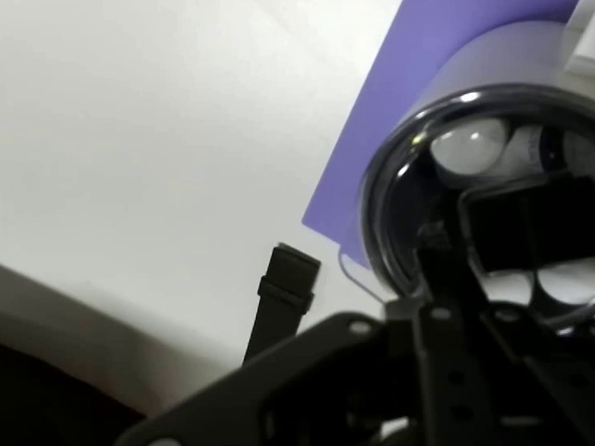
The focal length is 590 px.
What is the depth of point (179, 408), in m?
0.096
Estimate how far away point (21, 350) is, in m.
0.447
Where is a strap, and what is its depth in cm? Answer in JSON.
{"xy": [289, 280], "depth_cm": 32.4}
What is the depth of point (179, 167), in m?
0.316
